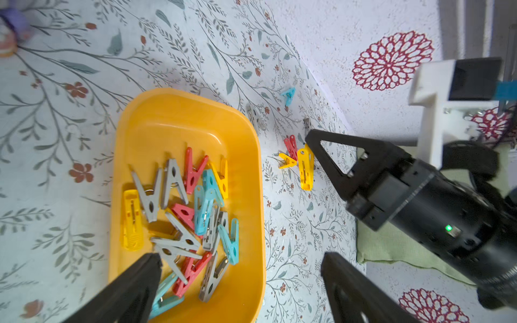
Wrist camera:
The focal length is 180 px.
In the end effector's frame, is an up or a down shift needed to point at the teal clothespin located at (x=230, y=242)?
down

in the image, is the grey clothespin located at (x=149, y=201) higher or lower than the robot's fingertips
higher

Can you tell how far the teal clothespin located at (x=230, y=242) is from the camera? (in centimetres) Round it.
24 centimetres

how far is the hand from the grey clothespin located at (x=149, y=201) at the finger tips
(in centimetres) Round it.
14 centimetres

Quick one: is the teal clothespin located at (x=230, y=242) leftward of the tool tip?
yep

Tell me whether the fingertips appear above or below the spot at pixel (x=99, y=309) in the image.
above

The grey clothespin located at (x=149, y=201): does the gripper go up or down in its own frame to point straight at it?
down

